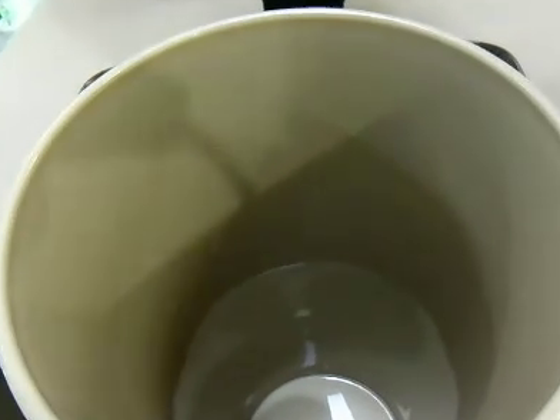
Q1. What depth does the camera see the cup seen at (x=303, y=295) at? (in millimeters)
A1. Approx. 171 mm.

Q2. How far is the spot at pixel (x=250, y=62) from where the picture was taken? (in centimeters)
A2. Approx. 12.4 cm.

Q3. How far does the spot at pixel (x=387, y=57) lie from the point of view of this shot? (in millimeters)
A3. Approx. 117 mm.

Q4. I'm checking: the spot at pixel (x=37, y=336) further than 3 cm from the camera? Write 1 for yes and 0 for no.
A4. 1

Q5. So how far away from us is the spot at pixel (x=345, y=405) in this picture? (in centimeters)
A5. Approx. 16.3 cm.

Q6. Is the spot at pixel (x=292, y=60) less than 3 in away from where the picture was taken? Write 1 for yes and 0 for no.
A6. 0

